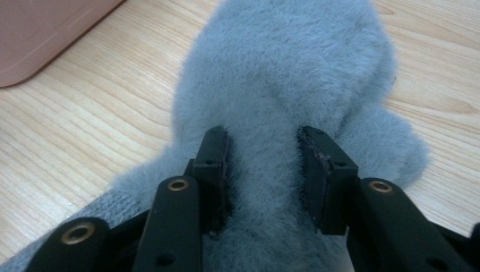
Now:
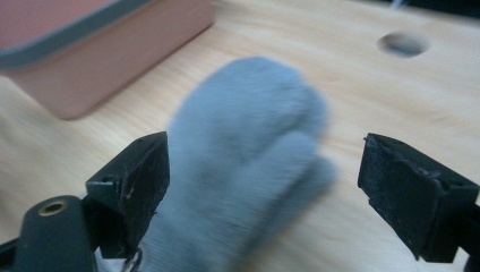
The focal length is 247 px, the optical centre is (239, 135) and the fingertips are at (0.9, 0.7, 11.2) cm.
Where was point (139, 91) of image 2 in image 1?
[106, 38]
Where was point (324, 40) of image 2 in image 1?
out of view
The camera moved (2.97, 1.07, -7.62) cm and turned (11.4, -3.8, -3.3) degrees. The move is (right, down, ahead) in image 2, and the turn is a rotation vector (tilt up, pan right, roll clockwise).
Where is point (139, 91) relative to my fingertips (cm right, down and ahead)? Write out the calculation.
Same point in image 1: (106, 38)
Lens distortion: small
Without the rotation = (106, 38) rotated by (-11.4, 3.8, 3.3) degrees = (137, 87)
Shift in y = 87 - 91 = -4 px, too small to triangulate
Depth by eye ~ 28.4 cm
Right of the camera = (x - centre x) * depth / focal length = (139 - 239) * 28.4 / 247 = -11.5 cm
Down from the camera = (y - centre y) * depth / focal length = (91 - 135) * 28.4 / 247 = -5.1 cm
Offset = (right, down, depth) - fingertips = (-11.5, -5.1, 28.4) - (0.9, 0.7, 11.2) = (-12.4, -5.8, 17.2) cm
Would closing now pinch that exact spot? no
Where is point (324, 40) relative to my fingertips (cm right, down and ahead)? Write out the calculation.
Same point in image 1: out of view, so can't triangulate
Depth by eye ~ 31.8 cm
Right of the camera ~ 11.0 cm
Down from the camera ~ -12.4 cm
Offset = (right, down, depth) - fingertips = (11.0, -12.4, 31.8) - (0.9, 0.7, 11.2) = (10.1, -13.1, 20.6) cm
Would closing now pinch that exact spot? no
